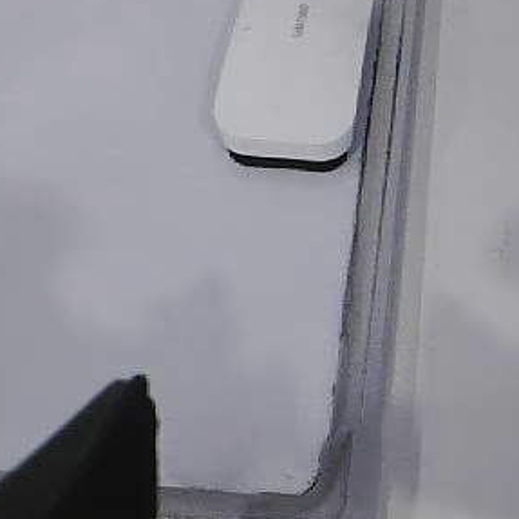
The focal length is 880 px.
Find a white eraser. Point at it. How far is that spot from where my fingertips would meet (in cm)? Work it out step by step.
Where the fingertips would meet: at (348, 431), depth ≈ 12.1 cm
White eraser: at (293, 62), depth ≈ 38.5 cm
Forward = object depth - fingertip depth = 38.5 - 12.1 = 26.4 cm
Right of the fingertips ≈ -2.6 cm
Down from the fingertips ≈ -10.5 cm
Straight-line distance = √(forward² + right² + down²) = √(26.4² + (-2.6)² + (-10.5)²) = 28.5 cm
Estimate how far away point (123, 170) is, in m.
0.390
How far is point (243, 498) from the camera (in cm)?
29.4
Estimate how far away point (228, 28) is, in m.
0.445
